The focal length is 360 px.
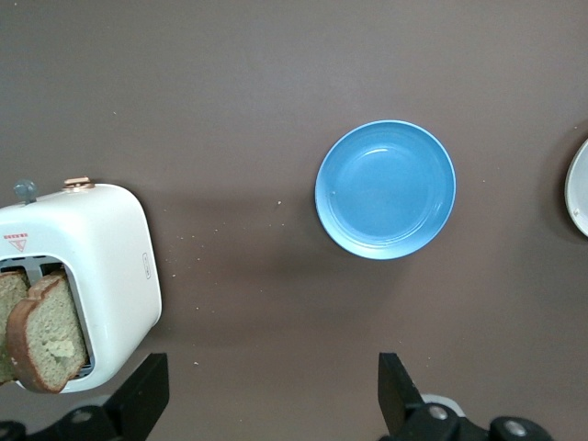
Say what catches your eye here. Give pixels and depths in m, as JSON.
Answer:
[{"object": "white two-slot toaster", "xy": [87, 276], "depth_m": 0.376}, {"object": "round blue plate", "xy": [386, 188], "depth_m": 0.514}]

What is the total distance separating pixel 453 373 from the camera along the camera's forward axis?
0.60 m

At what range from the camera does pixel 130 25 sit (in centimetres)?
46.0

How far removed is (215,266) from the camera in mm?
546

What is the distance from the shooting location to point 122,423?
0.11 meters

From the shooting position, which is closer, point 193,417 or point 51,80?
point 51,80

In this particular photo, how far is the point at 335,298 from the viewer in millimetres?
564

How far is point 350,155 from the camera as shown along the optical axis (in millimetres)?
499

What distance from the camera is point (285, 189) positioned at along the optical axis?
1.701ft

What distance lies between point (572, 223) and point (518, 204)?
9.5 centimetres

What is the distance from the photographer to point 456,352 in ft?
1.95

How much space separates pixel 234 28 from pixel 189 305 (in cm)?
40.6

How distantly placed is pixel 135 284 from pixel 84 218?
11.6cm

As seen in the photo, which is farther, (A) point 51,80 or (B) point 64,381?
(A) point 51,80

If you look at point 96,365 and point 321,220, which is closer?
point 96,365

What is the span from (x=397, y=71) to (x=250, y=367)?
507 mm

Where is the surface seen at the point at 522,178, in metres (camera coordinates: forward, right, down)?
(0.522, 0.333, -0.068)

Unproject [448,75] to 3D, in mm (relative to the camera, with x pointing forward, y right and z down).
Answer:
(484, 208, -204)
